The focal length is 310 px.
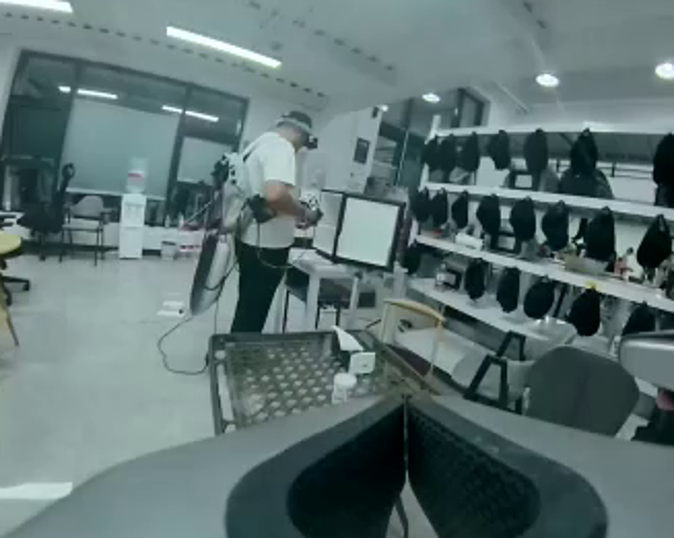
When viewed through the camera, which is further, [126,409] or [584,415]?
[126,409]

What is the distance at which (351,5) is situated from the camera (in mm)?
2117

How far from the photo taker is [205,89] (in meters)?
4.127

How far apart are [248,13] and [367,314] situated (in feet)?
10.662

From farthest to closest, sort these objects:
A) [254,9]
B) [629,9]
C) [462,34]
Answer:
[254,9] > [462,34] > [629,9]

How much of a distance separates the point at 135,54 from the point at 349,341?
4.787 metres

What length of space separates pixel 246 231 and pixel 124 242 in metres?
3.146

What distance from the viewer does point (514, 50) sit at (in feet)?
6.718

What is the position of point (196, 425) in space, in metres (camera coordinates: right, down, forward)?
(-0.734, 0.797, 1.505)

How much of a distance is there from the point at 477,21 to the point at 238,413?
288.7cm

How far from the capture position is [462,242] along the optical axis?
1.921m

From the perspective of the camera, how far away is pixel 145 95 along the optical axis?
3.761 metres

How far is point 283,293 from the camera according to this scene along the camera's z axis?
8.244 ft

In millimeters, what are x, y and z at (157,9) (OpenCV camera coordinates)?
(-1986, -2595, 2491)

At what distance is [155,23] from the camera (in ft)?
9.238

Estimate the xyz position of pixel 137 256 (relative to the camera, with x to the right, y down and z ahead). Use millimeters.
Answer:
(-2718, -135, 4016)

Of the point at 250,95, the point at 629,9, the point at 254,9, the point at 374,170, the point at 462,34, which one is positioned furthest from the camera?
the point at 374,170

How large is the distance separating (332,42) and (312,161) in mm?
2275

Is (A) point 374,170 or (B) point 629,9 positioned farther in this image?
(A) point 374,170

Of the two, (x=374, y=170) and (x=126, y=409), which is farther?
(x=374, y=170)

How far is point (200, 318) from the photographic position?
2.738 m

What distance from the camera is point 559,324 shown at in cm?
158.3

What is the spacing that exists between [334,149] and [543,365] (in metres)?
4.825
